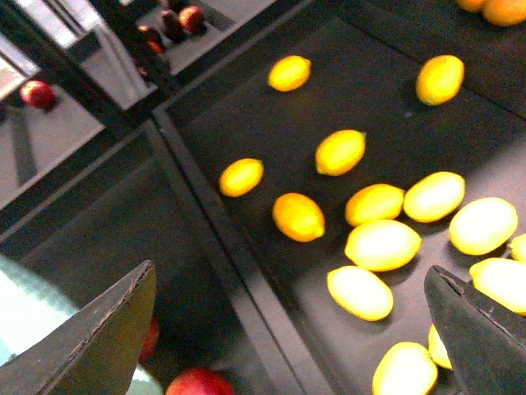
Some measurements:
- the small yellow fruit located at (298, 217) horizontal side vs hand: right
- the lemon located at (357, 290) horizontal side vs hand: right
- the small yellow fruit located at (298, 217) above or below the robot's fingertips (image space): above
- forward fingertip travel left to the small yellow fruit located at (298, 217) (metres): 0.33
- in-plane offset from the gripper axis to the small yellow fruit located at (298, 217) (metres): right: 0.04, then down: 0.19
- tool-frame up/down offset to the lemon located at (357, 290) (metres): down: 0.22
